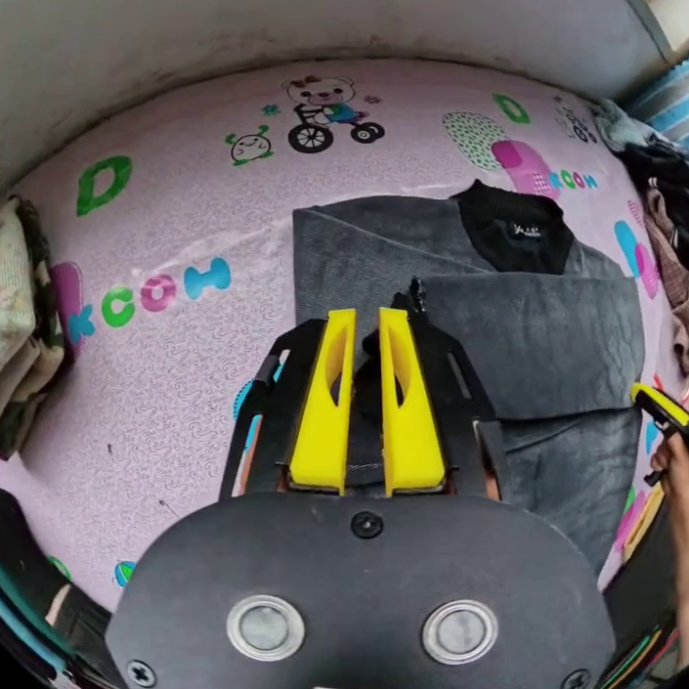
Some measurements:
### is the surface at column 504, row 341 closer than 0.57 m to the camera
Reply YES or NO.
YES

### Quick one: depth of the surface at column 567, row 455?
I'd say 0.253 m.

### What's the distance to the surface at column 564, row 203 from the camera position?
Looks like 0.309 m.

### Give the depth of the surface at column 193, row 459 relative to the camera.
Maybe 0.211 m.

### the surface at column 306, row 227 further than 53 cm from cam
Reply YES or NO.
NO

